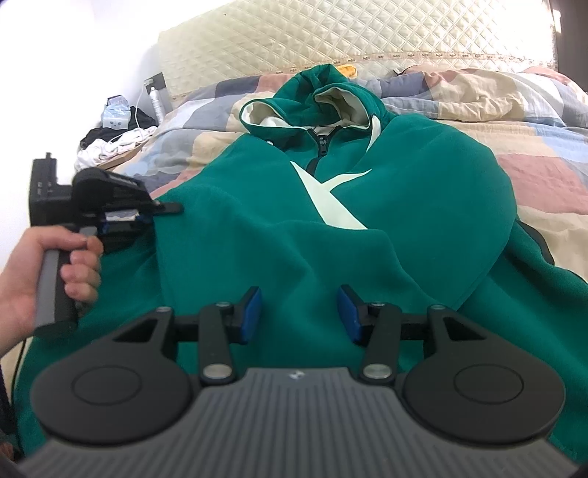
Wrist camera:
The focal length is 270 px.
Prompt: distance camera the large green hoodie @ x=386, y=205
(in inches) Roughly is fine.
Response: 9 in

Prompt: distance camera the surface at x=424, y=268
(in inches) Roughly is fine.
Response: 7 in

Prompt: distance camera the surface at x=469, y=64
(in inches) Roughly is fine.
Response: 30 in

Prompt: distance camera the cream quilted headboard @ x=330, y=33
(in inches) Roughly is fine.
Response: 33 in

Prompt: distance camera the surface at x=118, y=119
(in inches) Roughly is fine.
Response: 42 in

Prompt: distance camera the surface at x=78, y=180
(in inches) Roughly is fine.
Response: 8 in

